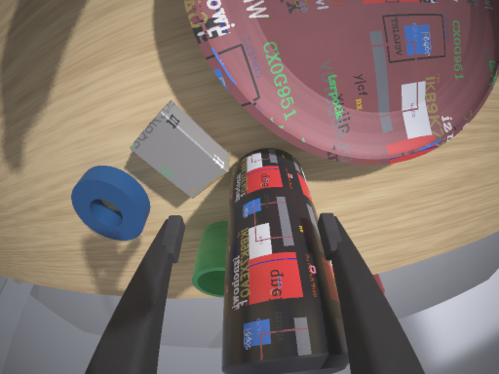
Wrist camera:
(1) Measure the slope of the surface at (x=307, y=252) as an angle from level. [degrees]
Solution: 90 degrees.
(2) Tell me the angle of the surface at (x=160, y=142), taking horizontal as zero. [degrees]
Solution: 0 degrees.
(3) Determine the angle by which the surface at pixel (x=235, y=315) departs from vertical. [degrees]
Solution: 0 degrees.
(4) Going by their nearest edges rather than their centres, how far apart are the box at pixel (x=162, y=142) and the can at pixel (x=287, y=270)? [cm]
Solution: 0.6 centimetres.
